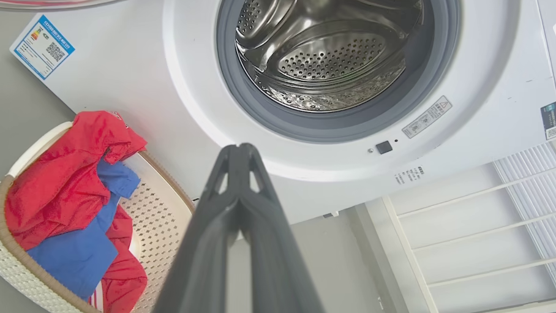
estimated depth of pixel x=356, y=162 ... 22 in
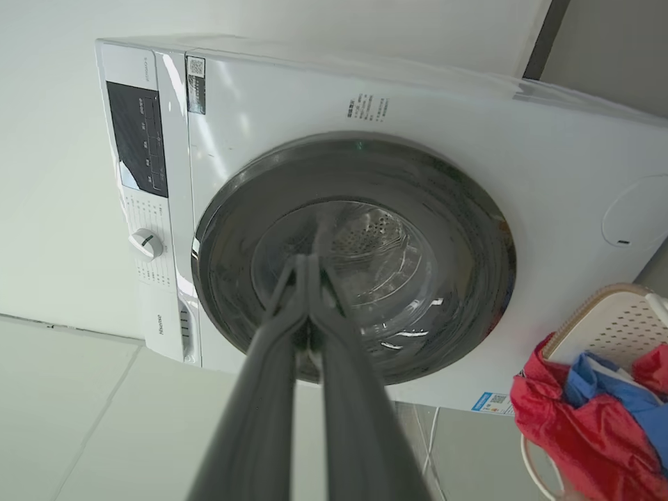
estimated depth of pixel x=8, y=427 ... 39 in
